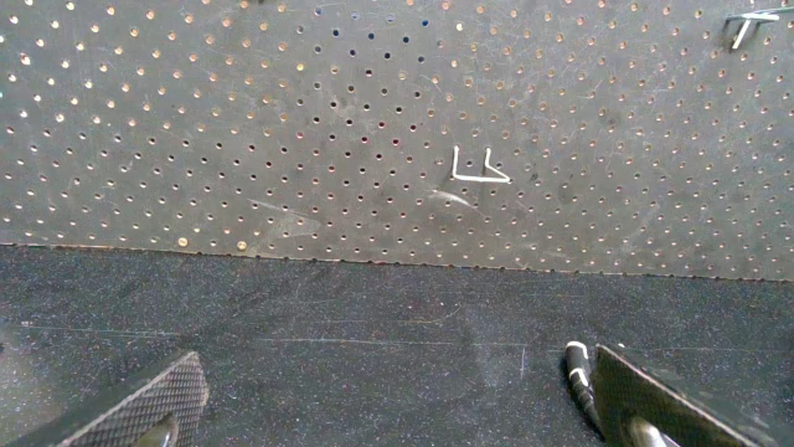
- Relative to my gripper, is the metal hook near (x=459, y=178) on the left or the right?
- Right.
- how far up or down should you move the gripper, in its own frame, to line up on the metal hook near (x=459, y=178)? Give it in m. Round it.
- Down 0.04 meters.
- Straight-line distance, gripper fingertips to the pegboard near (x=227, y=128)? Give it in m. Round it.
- 0.28 meters.
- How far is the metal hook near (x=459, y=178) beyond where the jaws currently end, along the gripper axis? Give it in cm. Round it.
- 24 centimeters.
